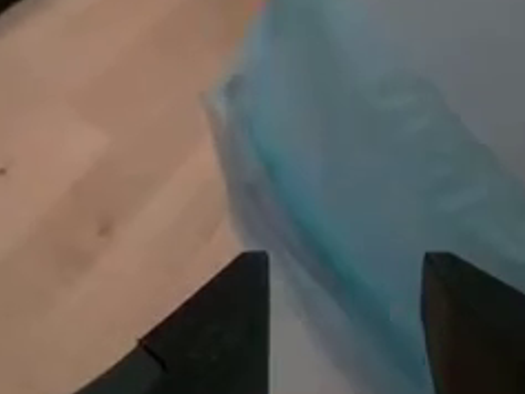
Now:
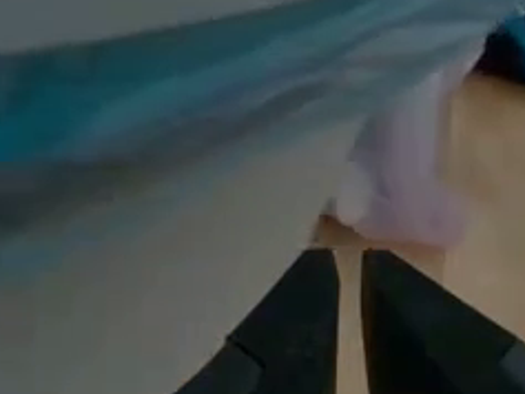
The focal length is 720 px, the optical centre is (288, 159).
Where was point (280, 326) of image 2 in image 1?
on the gripper
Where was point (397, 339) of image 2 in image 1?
on the gripper
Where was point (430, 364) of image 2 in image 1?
on the gripper
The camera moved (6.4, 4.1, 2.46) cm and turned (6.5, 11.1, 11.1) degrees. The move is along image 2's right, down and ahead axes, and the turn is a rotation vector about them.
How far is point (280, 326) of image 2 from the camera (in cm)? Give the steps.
Same point in image 1: it moves with the camera, so can't triangulate
Estimated depth ~ 7.9 cm
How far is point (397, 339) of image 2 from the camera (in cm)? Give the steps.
Same point in image 1: it moves with the camera, so can't triangulate
Estimated depth ~ 8.4 cm
